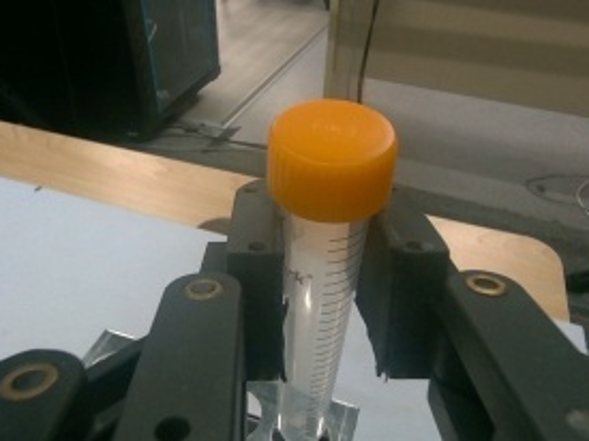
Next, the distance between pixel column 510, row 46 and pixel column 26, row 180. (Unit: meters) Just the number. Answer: 1.215
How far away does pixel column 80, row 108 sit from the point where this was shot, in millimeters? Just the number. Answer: 1489
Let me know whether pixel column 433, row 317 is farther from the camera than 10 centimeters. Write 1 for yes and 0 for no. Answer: 0
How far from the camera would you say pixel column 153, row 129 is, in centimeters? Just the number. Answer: 164.5
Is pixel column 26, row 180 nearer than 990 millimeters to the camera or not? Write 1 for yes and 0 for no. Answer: 1
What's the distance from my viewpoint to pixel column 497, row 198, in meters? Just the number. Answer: 1.563
